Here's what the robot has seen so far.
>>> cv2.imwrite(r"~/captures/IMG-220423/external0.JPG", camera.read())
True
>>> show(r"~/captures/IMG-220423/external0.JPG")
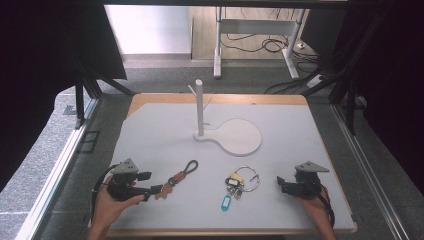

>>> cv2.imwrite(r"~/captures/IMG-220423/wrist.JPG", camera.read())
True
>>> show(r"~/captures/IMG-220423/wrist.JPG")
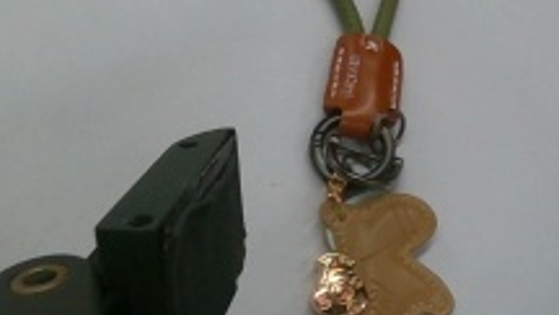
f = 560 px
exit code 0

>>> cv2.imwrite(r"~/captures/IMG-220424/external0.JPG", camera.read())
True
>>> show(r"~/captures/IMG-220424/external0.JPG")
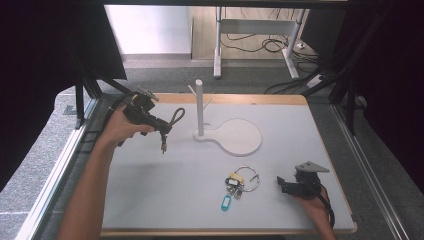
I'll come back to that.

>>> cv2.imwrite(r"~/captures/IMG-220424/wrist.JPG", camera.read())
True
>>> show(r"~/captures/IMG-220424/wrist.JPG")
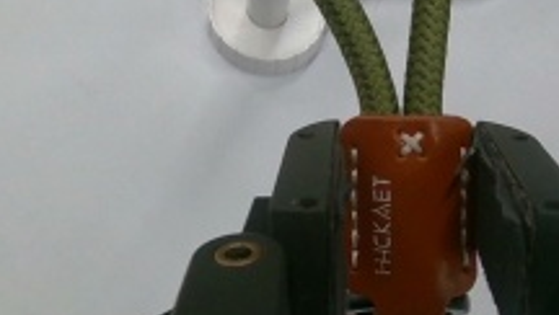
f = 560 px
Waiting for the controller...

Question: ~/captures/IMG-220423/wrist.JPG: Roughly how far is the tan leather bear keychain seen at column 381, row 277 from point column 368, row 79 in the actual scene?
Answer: It's about 6.7 centimetres.

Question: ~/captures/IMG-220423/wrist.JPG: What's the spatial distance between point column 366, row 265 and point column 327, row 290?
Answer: Estimated: 1.4 centimetres.

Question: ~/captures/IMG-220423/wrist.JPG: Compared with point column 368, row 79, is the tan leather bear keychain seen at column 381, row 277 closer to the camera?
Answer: yes

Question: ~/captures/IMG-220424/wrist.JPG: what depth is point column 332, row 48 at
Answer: 30.1 centimetres from the camera.

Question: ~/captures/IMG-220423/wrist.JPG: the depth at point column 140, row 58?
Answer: Estimated at 19.8 centimetres.

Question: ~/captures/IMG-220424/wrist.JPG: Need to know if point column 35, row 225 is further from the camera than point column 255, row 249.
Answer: yes

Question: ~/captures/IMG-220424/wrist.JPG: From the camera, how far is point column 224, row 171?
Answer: About 27.6 centimetres.

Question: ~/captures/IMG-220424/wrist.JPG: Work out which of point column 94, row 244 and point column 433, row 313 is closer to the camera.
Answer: Point column 433, row 313, by the look of it.

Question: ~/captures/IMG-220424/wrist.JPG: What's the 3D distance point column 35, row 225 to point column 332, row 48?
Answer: Straight line: 16.5 centimetres.

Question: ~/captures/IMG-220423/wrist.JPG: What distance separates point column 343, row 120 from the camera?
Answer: I'd say 18.1 centimetres.

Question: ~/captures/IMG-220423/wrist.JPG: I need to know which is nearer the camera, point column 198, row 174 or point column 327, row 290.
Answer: Point column 198, row 174, by the look of it.

